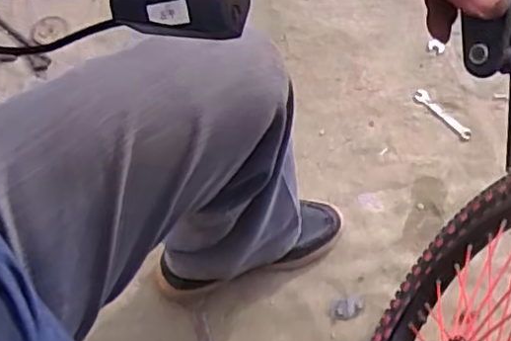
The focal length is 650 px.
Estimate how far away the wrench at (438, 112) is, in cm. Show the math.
Edges: (415, 91), (470, 140)
True span parallel to the image plane ~ 12.8 cm
Apparent span = sqrt((470 - 415)**2 + (140 - 91)**2) = 74 px
Depth = focal length * true span / apparent span = 650 * 12.8 / 74 = 112.4 cm
